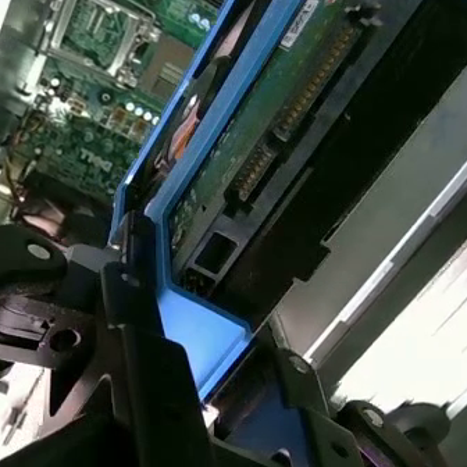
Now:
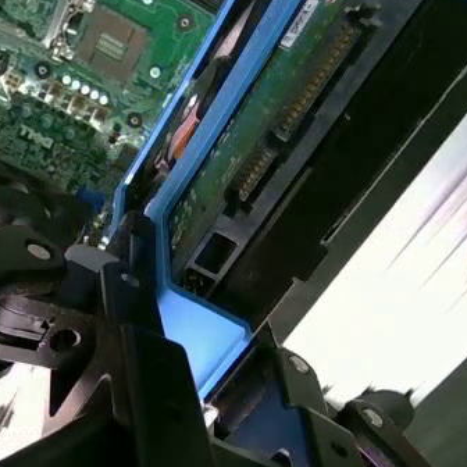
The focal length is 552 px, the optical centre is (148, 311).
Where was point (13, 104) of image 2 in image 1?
[74, 129]
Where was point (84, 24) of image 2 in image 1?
[149, 53]
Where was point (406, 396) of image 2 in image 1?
[443, 409]
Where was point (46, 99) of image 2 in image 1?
[107, 124]
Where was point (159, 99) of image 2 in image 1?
hidden
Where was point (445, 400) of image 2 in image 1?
hidden
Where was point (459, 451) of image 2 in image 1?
out of view
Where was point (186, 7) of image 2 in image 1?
hidden
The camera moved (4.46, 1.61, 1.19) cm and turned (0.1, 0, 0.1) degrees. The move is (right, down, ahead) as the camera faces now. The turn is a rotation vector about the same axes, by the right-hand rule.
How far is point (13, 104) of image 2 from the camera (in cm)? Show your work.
Same point in image 1: (74, 129)
Lens distortion: small
With the camera's turn undone = (74, 129) rotated by (-0.1, 0, -0.1) degrees = (74, 130)
Parallax in x = 74 - 13 = 61 px
Pixels from centre = 74 - 148 = -74 px
Depth = (focal length · move right - pixels from centre · move ahead) / parallax = (552 · 4.46 - (-74) · 1.19) / 61 = (2461.92 - (-88.06)) / 61 = 2549.98 / 61 = 41.8 cm
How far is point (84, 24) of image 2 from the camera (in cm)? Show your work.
Same point in image 1: (149, 53)
Lens distortion: small
With the camera's turn undone = (149, 53) rotated by (-0.1, 0, -0.1) degrees = (149, 54)
Parallax in x = 149 - 84 = 65 px
Pixels from centre = 149 - 148 = 1 px
Depth = (focal length · move right - pixels from centre · move ahead) / parallax = (552 · 4.46 - 1 · 1.19) / 65 = (2461.92 - 1.19) / 65 = 2460.73 / 65 = 37.9 cm
